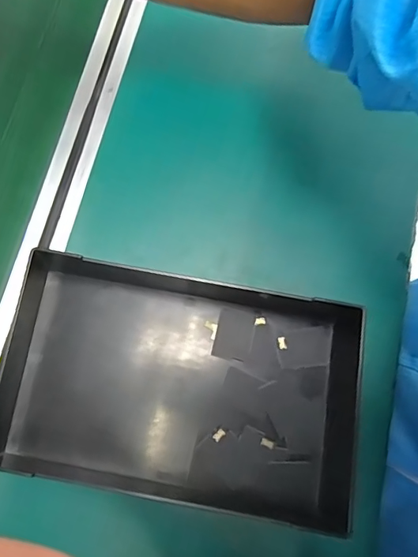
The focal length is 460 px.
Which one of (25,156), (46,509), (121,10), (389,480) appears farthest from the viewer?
(25,156)

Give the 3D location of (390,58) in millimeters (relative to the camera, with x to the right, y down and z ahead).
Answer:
(106, -131, 294)

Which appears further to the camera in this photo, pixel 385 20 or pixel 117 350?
pixel 117 350

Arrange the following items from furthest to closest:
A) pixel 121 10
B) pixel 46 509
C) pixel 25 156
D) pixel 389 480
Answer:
pixel 25 156, pixel 389 480, pixel 121 10, pixel 46 509

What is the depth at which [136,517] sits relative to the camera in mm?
362

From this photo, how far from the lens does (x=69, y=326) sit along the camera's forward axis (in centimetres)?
37.0

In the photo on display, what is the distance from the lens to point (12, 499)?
1.088ft

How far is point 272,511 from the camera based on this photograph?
0.354 metres

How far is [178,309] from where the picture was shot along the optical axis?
387mm

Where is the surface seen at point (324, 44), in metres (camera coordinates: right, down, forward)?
(0.080, -0.167, 0.346)

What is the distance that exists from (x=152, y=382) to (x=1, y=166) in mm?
313

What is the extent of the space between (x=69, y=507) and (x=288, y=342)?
0.219 metres

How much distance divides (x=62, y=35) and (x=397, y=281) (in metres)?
0.389

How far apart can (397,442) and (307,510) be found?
113 mm

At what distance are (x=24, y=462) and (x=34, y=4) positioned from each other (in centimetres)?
41.1

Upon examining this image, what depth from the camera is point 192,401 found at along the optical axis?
36.9cm

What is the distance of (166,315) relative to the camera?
0.384 m

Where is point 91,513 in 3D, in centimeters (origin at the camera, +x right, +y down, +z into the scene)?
(-9.4, 18.6, 35.2)

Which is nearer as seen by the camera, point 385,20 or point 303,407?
point 385,20

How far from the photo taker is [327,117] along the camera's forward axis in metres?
0.466

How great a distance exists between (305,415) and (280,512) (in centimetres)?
7.5

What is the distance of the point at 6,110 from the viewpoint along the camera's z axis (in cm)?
47.9
